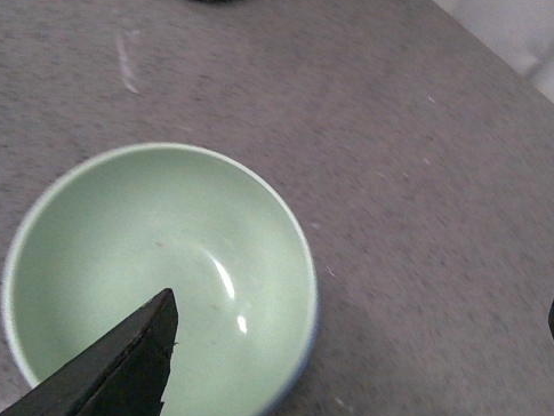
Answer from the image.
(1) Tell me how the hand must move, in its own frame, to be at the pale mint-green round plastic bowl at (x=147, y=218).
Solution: left 10.6 centimetres, down 7.2 centimetres, forward 14.5 centimetres
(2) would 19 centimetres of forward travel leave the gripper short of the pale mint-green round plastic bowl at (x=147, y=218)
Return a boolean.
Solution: false
